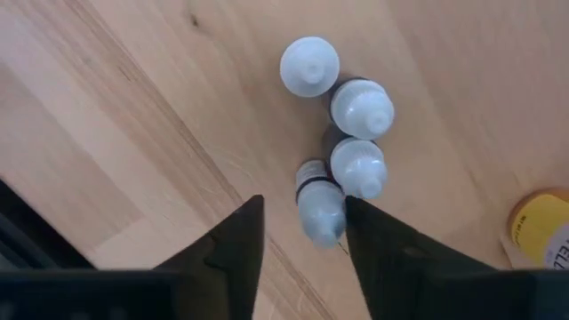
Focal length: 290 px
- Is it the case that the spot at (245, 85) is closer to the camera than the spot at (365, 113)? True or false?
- False
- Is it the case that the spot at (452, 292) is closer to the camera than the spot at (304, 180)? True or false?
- True
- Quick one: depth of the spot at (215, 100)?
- Approximately 12.0 cm
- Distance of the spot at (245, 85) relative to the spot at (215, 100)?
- Approximately 1.4 cm
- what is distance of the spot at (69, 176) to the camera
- Approximately 13.4 cm
